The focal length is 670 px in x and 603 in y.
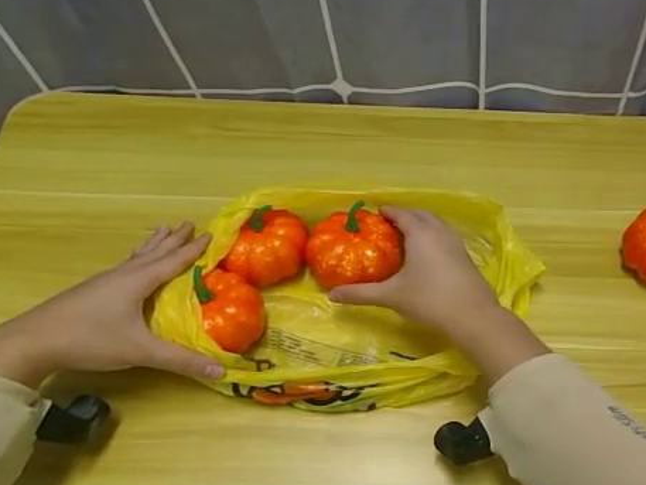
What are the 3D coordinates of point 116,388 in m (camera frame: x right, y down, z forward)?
(-0.153, 0.125, 0.540)

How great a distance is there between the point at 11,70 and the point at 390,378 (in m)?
0.53

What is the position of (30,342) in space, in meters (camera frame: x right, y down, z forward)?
(-0.178, 0.071, 0.456)

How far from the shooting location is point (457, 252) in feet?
1.61

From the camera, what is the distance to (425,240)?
49.3cm

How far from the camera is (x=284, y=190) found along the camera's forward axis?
21.97 inches

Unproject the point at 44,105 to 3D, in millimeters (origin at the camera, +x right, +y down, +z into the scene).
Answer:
(-282, -157, 778)

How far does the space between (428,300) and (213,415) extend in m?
0.19

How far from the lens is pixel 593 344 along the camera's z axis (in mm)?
527

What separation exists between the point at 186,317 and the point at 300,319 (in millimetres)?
102

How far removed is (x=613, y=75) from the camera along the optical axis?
658 mm

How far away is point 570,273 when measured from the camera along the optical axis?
0.57 meters

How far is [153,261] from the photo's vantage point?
0.54 m

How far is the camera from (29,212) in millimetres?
673

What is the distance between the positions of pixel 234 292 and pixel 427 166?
0.822 ft

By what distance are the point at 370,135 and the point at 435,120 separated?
2.86 inches

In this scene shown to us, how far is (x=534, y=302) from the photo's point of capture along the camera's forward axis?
561mm
